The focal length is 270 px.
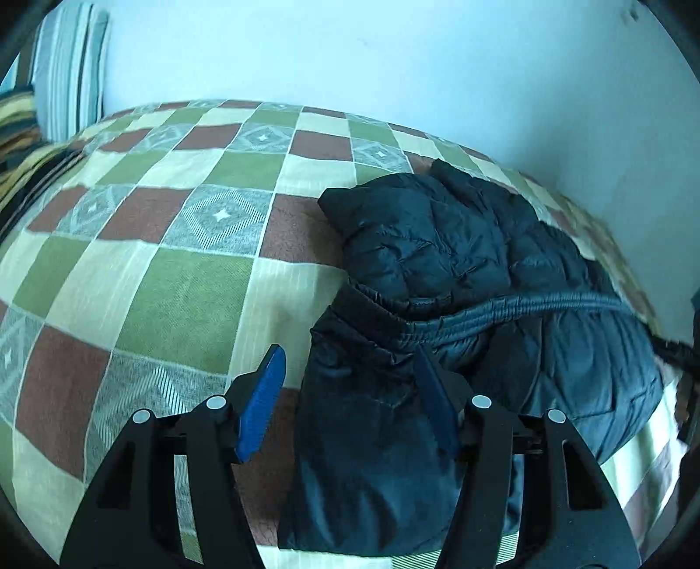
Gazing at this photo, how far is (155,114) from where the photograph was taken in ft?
1.362

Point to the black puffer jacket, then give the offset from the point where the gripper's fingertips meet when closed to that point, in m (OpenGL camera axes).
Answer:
(459,280), offset (0.090, 0.038, -0.078)

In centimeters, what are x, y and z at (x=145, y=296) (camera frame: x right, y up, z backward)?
(-16.3, -0.9, -17.0)

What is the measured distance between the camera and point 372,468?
0.113 metres

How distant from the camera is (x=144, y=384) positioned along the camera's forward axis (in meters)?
0.130

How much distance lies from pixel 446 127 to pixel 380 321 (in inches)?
25.93

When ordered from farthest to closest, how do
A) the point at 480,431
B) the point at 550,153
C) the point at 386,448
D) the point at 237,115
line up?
the point at 550,153, the point at 237,115, the point at 386,448, the point at 480,431

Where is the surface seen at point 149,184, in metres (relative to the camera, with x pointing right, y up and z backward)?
(-0.254, 0.126, -0.256)

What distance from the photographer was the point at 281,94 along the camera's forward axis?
0.526 meters

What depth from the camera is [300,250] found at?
0.241m

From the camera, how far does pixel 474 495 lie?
41mm

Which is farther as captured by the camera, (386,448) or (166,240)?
(166,240)

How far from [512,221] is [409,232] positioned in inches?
8.54

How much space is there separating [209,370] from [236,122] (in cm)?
45.3

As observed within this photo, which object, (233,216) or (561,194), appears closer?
(233,216)

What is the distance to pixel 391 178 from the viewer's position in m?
0.300

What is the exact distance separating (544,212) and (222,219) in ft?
2.070

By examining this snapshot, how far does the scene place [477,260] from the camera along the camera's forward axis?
0.239 metres
